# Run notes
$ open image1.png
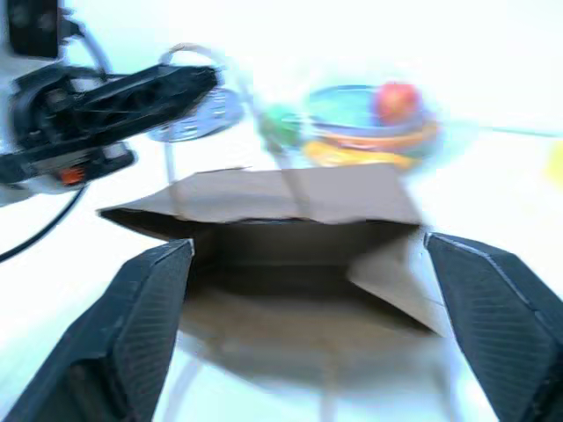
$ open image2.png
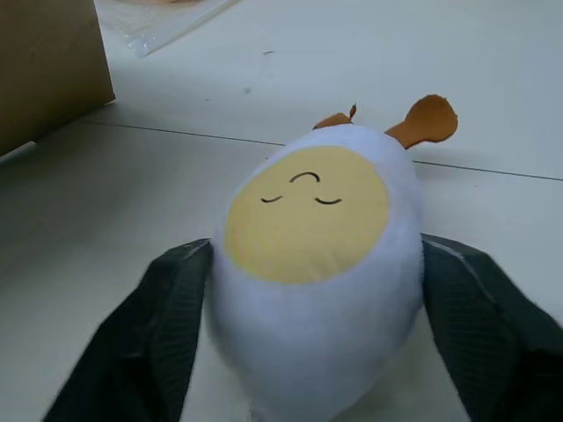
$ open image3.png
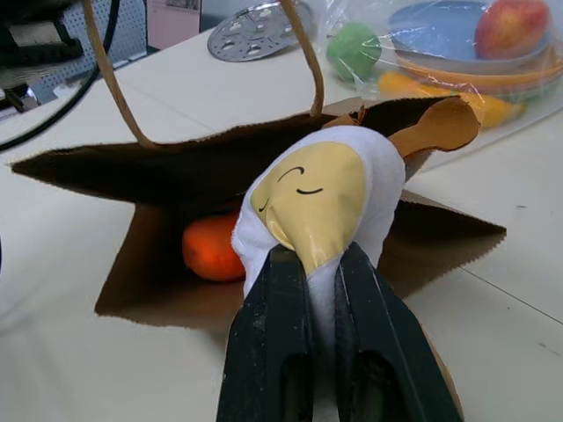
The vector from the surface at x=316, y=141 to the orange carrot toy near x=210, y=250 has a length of 6 inches.
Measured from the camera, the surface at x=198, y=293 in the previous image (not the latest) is 3 inches away.
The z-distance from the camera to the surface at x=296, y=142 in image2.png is 5 inches.
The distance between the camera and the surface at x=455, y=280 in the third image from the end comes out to 3 inches.
